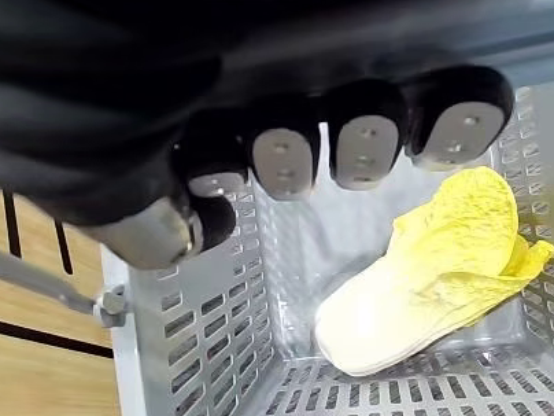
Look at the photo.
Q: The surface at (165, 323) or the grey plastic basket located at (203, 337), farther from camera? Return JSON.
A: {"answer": "grey plastic basket located at (203, 337)"}
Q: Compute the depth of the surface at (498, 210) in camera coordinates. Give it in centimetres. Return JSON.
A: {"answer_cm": 29.9}
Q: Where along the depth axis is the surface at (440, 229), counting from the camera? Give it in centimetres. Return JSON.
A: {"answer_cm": 31.5}
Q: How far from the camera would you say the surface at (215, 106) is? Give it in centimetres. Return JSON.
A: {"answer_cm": 9.0}
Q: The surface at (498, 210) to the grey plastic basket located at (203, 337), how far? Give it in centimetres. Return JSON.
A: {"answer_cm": 22.5}
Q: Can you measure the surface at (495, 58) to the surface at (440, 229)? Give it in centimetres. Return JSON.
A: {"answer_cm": 25.3}
